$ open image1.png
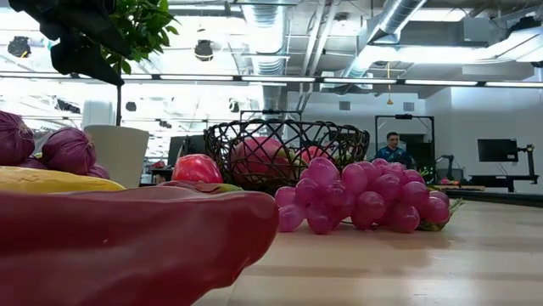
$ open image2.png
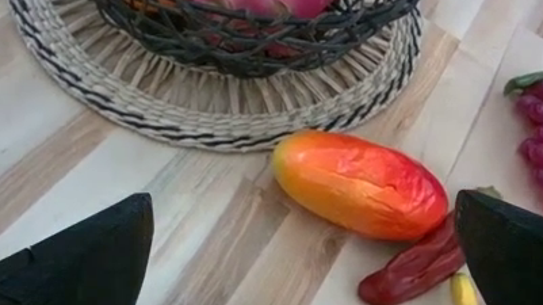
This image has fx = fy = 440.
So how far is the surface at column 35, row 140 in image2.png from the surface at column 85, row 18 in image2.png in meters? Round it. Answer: 0.11
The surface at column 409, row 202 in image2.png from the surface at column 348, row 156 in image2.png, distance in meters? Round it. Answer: 0.05
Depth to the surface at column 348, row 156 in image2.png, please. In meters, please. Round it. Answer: 0.28
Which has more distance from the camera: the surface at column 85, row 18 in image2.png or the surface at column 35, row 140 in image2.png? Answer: surface at column 85, row 18 in image2.png
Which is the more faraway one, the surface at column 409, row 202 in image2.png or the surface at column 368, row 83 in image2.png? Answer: surface at column 368, row 83 in image2.png
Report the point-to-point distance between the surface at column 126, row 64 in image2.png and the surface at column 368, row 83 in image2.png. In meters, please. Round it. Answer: 0.20
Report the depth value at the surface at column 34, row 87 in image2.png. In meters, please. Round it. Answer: 0.31
